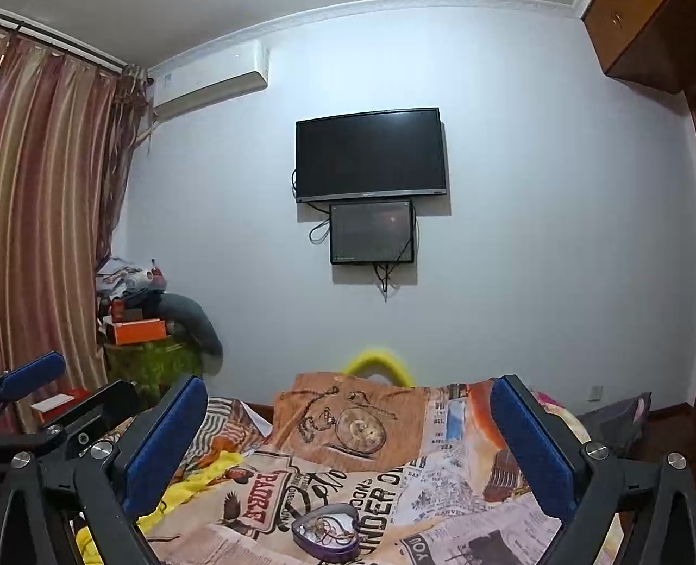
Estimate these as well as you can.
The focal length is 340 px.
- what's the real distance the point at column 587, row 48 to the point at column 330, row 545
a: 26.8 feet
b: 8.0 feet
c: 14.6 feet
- b
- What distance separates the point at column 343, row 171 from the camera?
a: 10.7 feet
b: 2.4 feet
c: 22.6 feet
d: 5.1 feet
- d
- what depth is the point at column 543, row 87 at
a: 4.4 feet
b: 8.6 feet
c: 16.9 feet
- a
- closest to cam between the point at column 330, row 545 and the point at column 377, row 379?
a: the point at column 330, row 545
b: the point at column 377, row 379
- a
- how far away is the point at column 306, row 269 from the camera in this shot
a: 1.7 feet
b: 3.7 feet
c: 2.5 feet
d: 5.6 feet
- d
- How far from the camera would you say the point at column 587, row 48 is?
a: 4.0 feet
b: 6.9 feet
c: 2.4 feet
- a
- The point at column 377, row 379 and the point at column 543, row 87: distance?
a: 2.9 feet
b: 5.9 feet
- b
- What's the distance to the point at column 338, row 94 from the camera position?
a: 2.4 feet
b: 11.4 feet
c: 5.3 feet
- c
